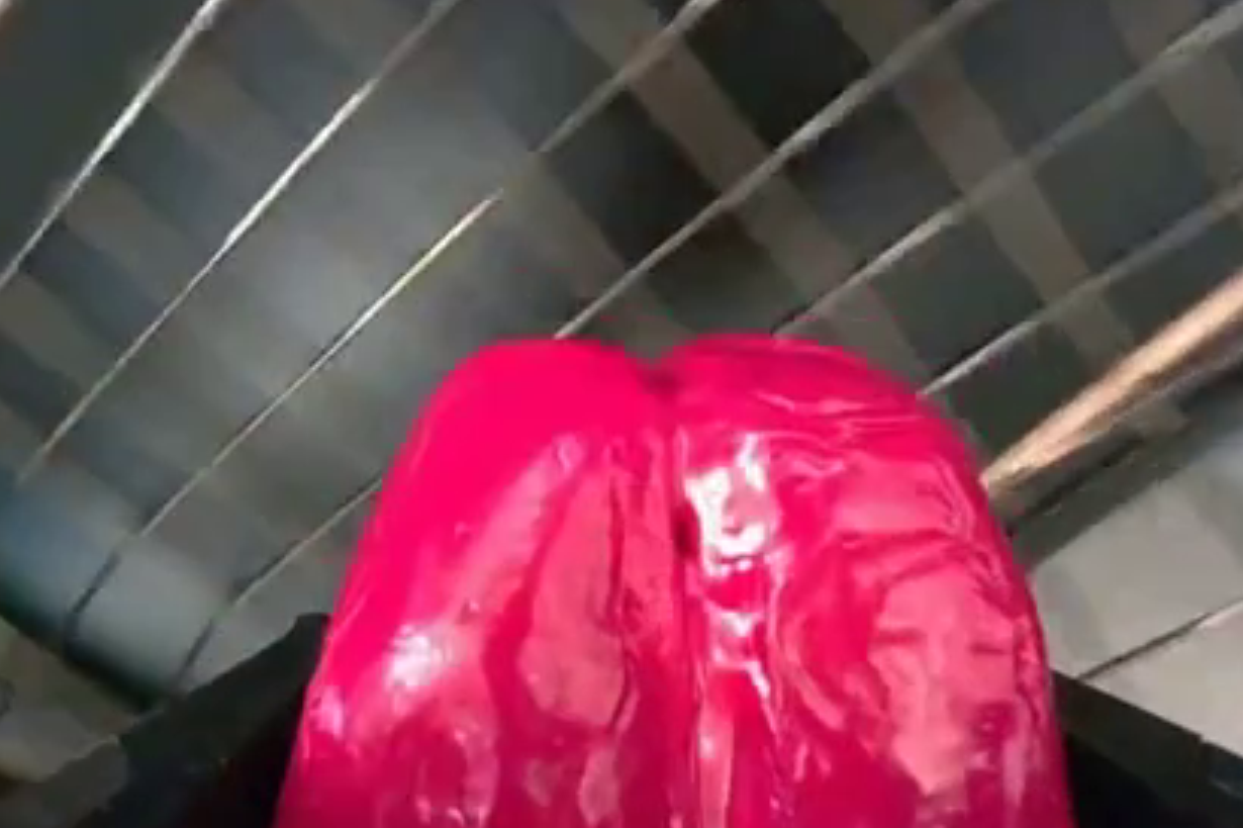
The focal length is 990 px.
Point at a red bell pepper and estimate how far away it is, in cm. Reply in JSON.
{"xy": [680, 690], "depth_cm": 6.9}
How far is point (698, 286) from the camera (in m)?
0.167
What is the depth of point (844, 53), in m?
0.143
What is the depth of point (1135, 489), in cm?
17.9
